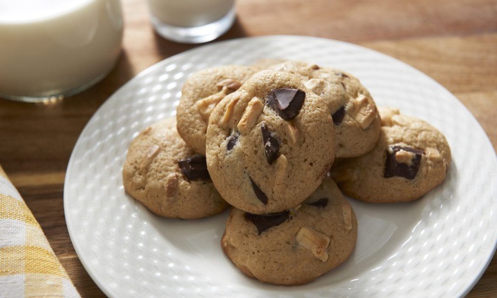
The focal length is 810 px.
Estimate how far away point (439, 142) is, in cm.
39.7
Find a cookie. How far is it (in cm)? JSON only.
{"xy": [269, 143], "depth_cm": 35.4}
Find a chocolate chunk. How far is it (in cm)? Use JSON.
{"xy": [267, 219], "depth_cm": 36.3}
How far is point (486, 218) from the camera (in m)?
0.374
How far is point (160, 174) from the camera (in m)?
0.388
